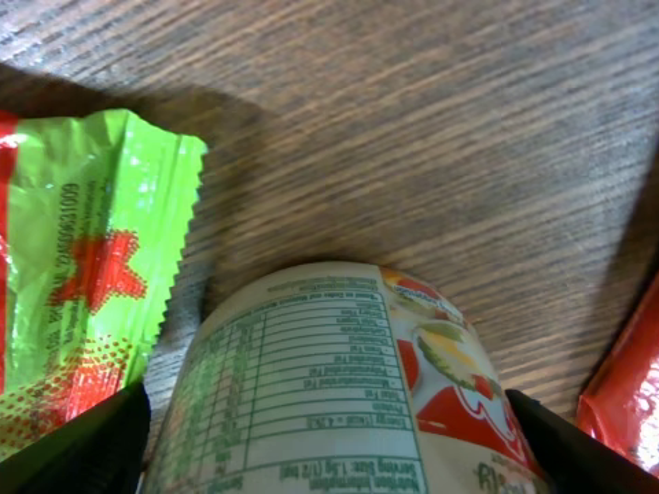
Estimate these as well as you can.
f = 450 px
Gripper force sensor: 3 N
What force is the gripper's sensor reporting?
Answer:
The gripper's force sensor reads 3 N.
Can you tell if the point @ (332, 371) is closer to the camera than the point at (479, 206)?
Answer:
yes
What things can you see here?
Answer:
There is a rounded container with a printed label, a shiny green and red packet, part of a shiny red item, and dark gripper fingers over a brown wood-grain surface.
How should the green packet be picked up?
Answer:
Gently, without crushing or tearing it.
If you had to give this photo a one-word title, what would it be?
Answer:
Groceries
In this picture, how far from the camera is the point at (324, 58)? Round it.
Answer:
0.07 m
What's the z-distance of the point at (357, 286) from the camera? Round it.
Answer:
0.08 m
